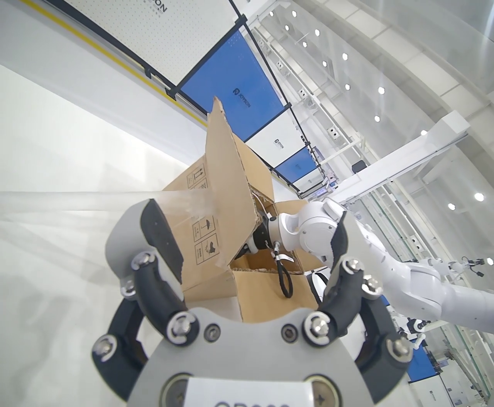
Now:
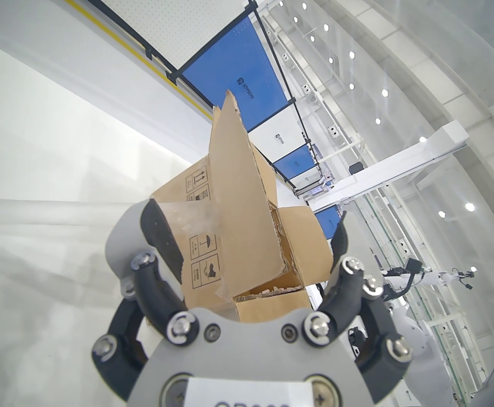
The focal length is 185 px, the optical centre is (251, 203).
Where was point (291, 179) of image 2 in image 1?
[295, 183]
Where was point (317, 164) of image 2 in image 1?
[319, 166]
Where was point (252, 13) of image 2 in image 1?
[242, 26]
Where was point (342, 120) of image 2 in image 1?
[341, 121]
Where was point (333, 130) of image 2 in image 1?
[333, 131]
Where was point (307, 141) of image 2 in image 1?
[306, 143]
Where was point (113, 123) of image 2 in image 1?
[121, 135]
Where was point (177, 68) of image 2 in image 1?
[176, 84]
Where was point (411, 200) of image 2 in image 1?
[419, 194]
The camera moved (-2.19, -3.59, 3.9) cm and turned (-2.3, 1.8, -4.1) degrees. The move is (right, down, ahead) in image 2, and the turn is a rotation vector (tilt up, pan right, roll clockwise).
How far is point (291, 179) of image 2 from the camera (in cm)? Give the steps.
In image 1: (295, 183)
Lens distortion: small
Without the rotation = (295, 183) rotated by (2.3, -1.8, 4.1) degrees = (291, 179)
Shift in x = 291 − 291 = 0 px, too small to triangulate
Depth by eye ≈ 537.7 cm
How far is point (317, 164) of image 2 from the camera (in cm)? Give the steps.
In image 1: (319, 166)
Lens distortion: small
Without the rotation = (319, 166) rotated by (2.3, -1.8, 4.1) degrees = (316, 163)
Shift in x = 316 − 317 = -1 px, too small to triangulate
Depth by eye ≈ 497.6 cm
